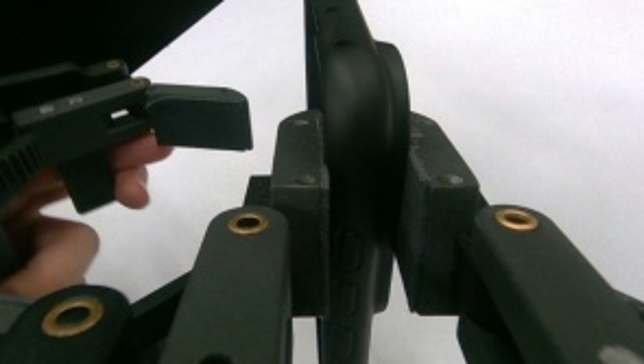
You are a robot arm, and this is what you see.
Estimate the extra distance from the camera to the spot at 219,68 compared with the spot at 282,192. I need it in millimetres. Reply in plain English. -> Around 358 mm, I think.
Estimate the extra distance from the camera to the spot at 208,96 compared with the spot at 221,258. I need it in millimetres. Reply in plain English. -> Around 114 mm, I think.
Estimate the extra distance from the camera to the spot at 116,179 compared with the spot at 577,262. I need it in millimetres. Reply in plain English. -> Around 127 mm, I think.
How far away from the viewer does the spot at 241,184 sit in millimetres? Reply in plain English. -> I'd say 338 mm.
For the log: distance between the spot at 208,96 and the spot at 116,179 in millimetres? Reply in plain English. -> Just about 53 mm.
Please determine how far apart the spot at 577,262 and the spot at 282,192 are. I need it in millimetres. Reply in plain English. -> approx 43 mm
